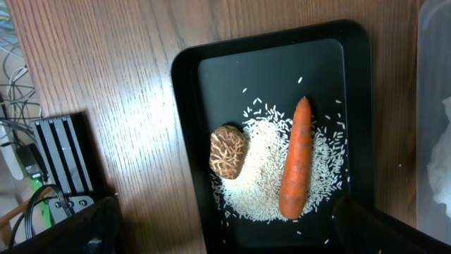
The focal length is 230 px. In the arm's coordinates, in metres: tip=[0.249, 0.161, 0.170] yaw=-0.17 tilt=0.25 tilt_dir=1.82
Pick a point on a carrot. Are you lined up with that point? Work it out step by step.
Carrot: pixel (294, 179)
Spot straight below the gripper: (242, 123)
Offset right in the image ≈ 0.059 m
Offset up in the image ≈ -0.057 m
Image right, in the arm's axes = (cos(yaw), sin(yaw)) = (cos(-0.17), sin(-0.17)) = (0.986, -0.169)
Image up, in the arm's axes = (-sin(yaw), cos(yaw)) = (0.169, 0.986)
Move = offset right × image right + offset up × image up = 0.059 × (0.986, -0.169) + (-0.057) × (0.169, 0.986) = (0.049, -0.066) m
Goal = tip + move = (0.249, 0.161) + (0.049, -0.066) = (0.298, 0.095) m
Distance to move = √(0.049² + (-0.066)²) = 0.082 m
Lined up (within 0.02 m)? 0.082 ≥ 0.02, so no
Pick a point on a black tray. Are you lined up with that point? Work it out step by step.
Black tray: pixel (320, 53)
Spot straight below the gripper: (242, 123)
Offset right in the image ≈ 0.079 m
Offset up in the image ≈ 0.077 m
Image right, in the arm's axes = (cos(yaw), sin(yaw)) = (cos(-0.17), sin(-0.17)) = (0.986, -0.169)
Image up, in the arm's axes = (-sin(yaw), cos(yaw)) = (0.169, 0.986)
Move = offset right × image right + offset up × image up = 0.079 × (0.986, -0.169) + 0.077 × (0.169, 0.986) = (0.091, 0.063) m
Goal = tip + move = (0.249, 0.161) + (0.091, 0.063) = (0.340, 0.224) m
Distance to move = √(0.091² + 0.063²) = 0.111 m
Lined up (within 0.02 m)? 0.111 ≥ 0.02, so no
